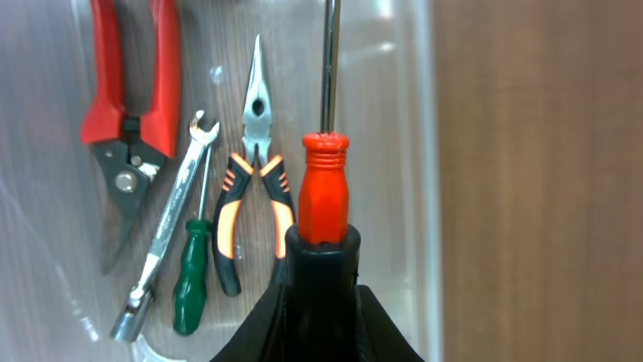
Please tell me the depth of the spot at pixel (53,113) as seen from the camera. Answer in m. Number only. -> 0.194
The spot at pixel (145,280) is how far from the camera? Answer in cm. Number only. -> 21.1
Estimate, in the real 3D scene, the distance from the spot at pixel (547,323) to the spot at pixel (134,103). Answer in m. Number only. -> 0.376
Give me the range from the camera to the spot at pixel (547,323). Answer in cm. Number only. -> 28.9
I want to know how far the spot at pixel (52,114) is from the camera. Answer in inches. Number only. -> 7.6
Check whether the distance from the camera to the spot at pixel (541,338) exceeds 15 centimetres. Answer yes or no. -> Yes.
